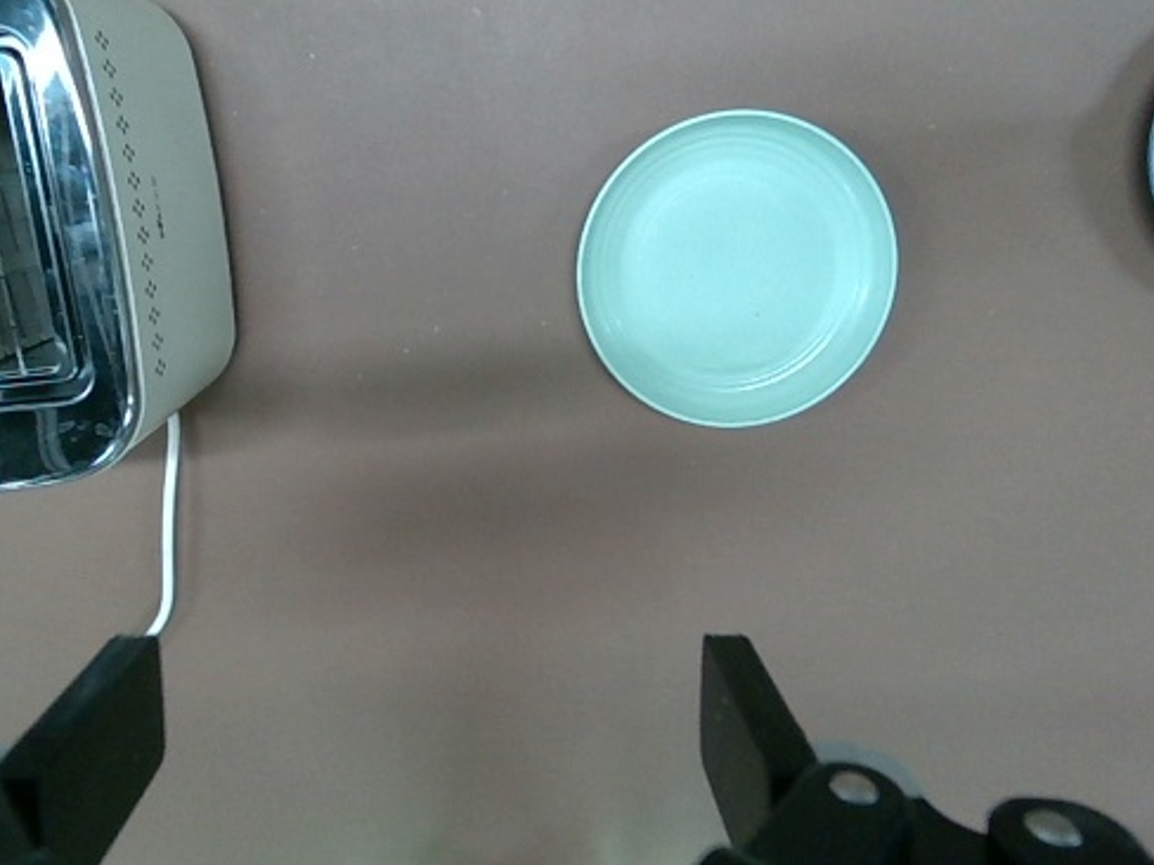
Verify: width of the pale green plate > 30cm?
No
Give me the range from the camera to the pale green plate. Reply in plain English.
In camera coordinates, the pale green plate has a depth of 58.5cm.
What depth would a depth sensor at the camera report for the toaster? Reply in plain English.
Seen from the camera, the toaster lies at a depth of 43.4cm.
